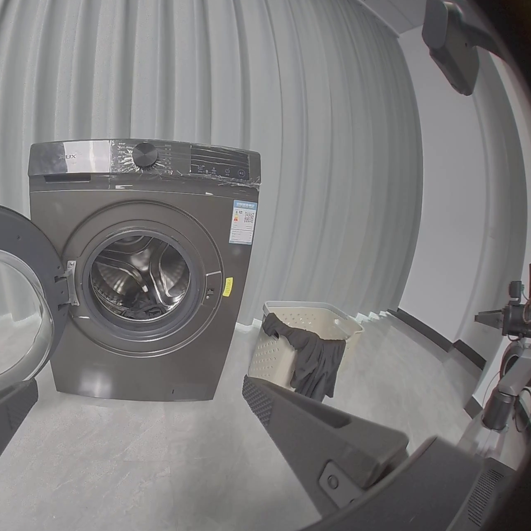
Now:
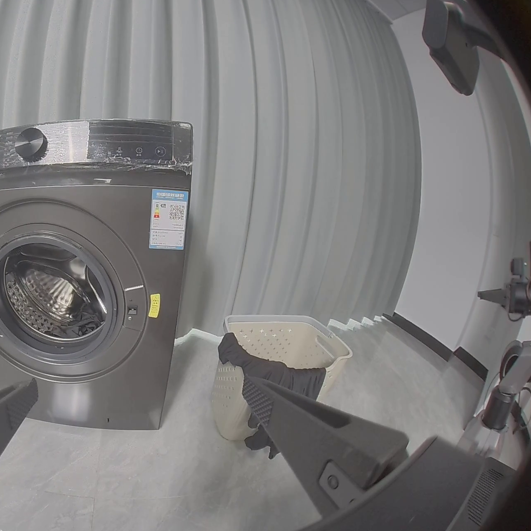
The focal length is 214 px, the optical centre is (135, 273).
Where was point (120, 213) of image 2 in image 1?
[210, 216]
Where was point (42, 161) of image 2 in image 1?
[154, 171]
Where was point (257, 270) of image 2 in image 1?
[280, 266]
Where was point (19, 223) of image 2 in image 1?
[125, 219]
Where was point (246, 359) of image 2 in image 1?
[289, 330]
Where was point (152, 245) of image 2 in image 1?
[231, 240]
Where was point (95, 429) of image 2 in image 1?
[157, 402]
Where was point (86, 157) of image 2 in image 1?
[189, 172]
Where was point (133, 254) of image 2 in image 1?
[216, 247]
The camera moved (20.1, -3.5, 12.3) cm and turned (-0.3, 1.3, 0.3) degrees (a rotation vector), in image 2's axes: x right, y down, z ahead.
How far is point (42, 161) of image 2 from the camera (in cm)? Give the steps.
Same point in image 1: (154, 171)
Lens distortion: too large to triangulate
Estimated depth ≈ 34.6 cm
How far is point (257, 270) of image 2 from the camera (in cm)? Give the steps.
Same point in image 1: (280, 266)
Lens distortion: too large to triangulate
Estimated depth ≈ 100.9 cm
